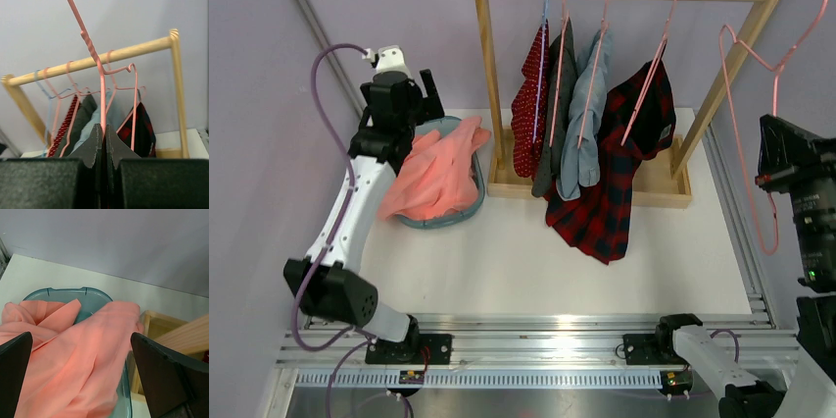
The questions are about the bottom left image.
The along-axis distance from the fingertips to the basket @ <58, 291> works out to 27.2 cm.
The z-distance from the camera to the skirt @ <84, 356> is 37.5 cm.
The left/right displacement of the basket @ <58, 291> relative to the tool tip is 7.3 cm to the left.
